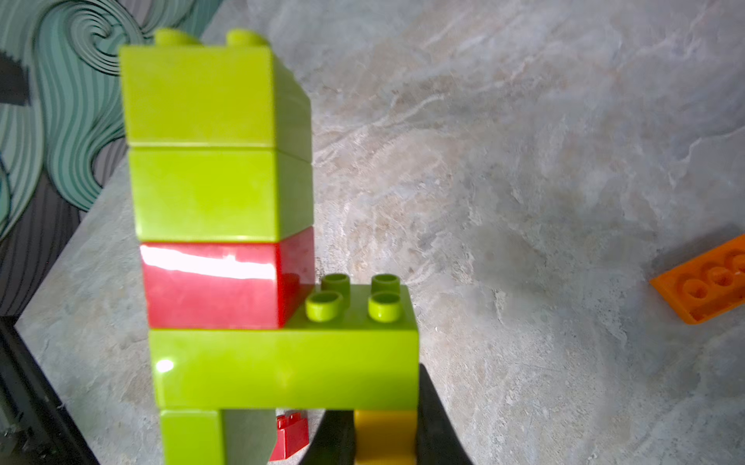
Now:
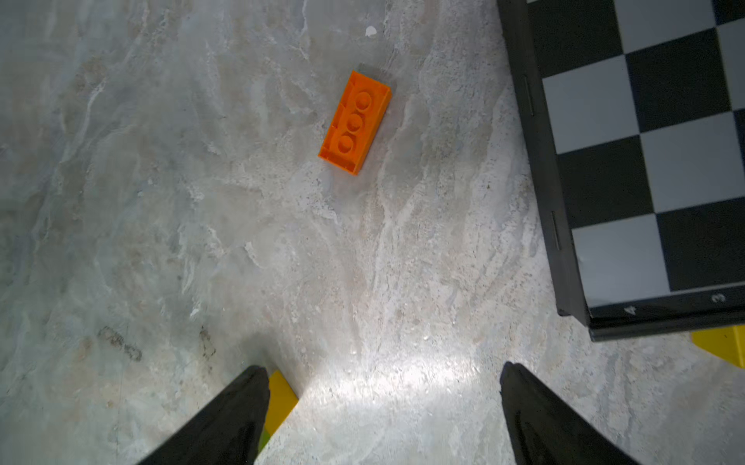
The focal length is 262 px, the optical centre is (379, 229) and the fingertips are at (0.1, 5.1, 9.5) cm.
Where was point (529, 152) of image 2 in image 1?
out of view
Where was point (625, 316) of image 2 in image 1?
out of view
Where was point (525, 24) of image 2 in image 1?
out of view
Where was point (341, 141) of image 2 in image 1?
[695, 284]
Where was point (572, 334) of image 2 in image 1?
out of view
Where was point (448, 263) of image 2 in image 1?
out of view
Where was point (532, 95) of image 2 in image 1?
out of view
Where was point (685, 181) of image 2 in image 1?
out of view
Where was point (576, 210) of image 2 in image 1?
out of view
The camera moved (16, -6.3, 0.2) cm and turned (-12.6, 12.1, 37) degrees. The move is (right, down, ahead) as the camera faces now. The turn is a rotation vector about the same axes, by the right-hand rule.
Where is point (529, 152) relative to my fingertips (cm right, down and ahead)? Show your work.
Same point in image 1: out of view, so can't triangulate
Depth: about 17.9 cm
Right of the camera: about 10.3 cm
Down from the camera: about -4.9 cm
Offset = (right, down, depth) - fingertips = (10.3, -4.9, 17.9) - (0.1, 5.1, 9.5) = (10.2, -10.0, 8.4) cm
Between the fingers? no
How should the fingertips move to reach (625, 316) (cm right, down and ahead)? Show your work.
Same point in image 1: out of view, so can't triangulate
Depth: about 14.5 cm
Right of the camera: about 13.6 cm
Down from the camera: about 4.5 cm
Offset = (right, down, depth) - fingertips = (13.6, 4.5, 14.5) - (0.1, 5.1, 9.5) = (13.5, -0.6, 5.0) cm
Between the fingers? no
